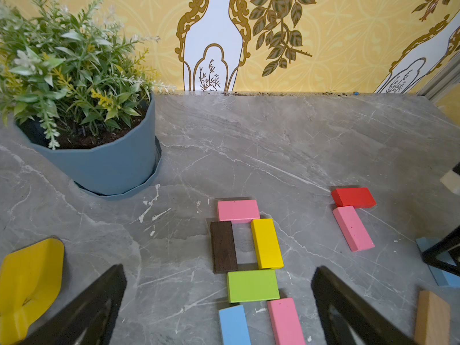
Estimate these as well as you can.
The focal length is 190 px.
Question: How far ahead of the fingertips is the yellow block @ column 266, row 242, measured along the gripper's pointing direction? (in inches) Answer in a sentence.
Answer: Measured along the approach axis, the fingertips are short of the yellow block @ column 266, row 242 by 5 inches.

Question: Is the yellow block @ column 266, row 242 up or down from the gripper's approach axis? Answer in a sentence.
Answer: In the gripper's frame, the vertical direction toward the yellow block @ column 266, row 242 is down.

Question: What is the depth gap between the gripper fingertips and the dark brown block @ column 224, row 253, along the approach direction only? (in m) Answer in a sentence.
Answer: The axial distance from the jaws to the dark brown block @ column 224, row 253 is 0.11 metres.

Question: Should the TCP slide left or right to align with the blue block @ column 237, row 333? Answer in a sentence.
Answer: Relative to my fingers, the blue block @ column 237, row 333 is on my right.

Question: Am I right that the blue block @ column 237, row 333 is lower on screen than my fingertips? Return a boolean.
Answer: True.

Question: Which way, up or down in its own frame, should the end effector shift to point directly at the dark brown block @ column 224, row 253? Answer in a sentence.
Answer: In the gripper frame, the vertical direction toward the dark brown block @ column 224, row 253 is down.

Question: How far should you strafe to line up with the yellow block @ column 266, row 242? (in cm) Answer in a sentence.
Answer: Laterally, the yellow block @ column 266, row 242 lies away from the gripper tips by 7 centimetres to the right.

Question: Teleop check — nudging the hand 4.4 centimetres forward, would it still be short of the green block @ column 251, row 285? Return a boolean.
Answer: True

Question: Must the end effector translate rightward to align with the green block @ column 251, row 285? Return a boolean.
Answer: True

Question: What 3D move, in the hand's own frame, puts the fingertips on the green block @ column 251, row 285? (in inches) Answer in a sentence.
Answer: The fingertips will meet the green block @ column 251, row 285 after a gripper-frame move of 2 inches to the right, 5 inches down and 3 inches forward.

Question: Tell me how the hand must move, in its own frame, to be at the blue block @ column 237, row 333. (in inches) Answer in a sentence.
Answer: Measured from the fingertips in the gripper's frame, the blue block @ column 237, row 333 lies 1 inch to the right, 6 inches down and 2 inches forward.

